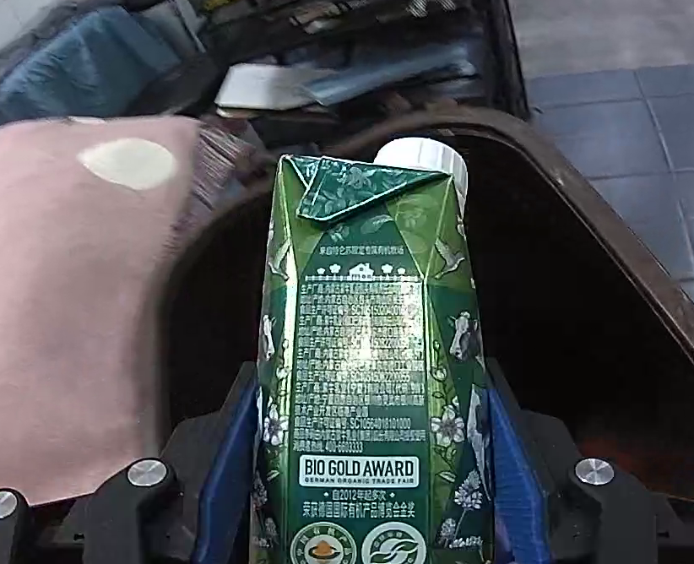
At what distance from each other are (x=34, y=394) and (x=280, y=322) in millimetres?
155

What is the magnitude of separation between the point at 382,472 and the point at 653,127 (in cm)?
131.4

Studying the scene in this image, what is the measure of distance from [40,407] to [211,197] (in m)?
0.213

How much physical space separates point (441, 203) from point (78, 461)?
0.178m

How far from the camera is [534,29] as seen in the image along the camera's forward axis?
1.723 m

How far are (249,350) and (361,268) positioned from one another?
0.215 metres

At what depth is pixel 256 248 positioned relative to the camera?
0.950ft

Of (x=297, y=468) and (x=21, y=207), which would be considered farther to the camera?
(x=21, y=207)

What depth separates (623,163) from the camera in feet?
3.468

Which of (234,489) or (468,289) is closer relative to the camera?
(234,489)

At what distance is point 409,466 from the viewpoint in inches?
3.59

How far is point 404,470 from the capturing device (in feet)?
0.298

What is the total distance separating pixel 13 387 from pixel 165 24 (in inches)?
49.85

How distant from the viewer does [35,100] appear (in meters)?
0.863

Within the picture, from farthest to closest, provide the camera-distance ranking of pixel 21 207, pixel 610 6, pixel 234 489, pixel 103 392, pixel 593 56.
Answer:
pixel 610 6
pixel 593 56
pixel 21 207
pixel 103 392
pixel 234 489

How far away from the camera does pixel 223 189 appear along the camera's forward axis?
15.38 inches

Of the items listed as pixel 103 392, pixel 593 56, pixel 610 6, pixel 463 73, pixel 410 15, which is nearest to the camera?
pixel 103 392

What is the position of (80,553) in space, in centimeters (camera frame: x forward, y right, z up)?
(6.6, -4.2, -4.3)

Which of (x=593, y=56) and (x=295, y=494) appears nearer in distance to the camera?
(x=295, y=494)

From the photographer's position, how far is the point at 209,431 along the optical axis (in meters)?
0.092

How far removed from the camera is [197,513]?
74mm

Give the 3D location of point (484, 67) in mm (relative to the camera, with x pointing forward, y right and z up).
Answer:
(605, 173, 271)

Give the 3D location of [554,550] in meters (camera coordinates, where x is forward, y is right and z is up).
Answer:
(0.064, 0.029, -0.040)
